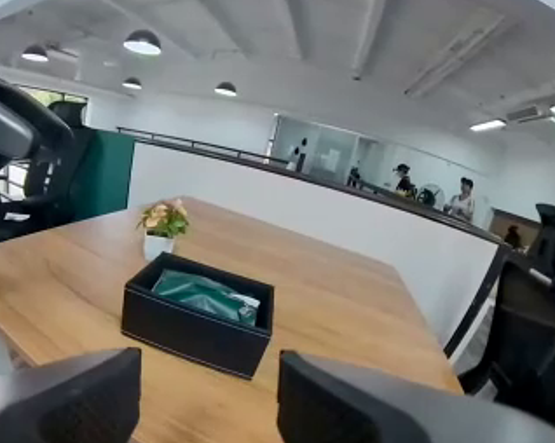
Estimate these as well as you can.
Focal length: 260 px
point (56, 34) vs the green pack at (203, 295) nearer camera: The green pack at (203, 295).
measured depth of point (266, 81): 6.05m.
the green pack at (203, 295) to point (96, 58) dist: 7.33m.
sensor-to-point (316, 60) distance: 5.73m.
